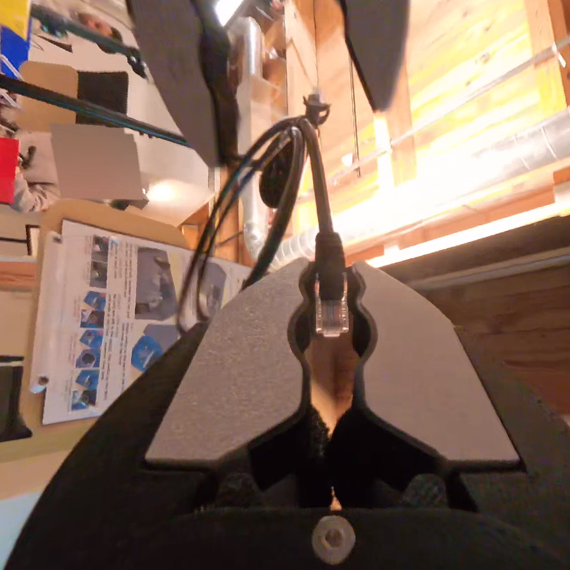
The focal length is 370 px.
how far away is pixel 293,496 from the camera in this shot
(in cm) 11.6 cm.
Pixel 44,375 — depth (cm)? 52.7 cm.
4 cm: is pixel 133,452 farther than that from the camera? Yes.
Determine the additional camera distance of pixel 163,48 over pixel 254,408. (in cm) 4.5 cm.
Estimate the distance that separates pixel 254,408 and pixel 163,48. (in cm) 11.1 cm.
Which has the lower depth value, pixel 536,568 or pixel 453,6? Pixel 536,568.
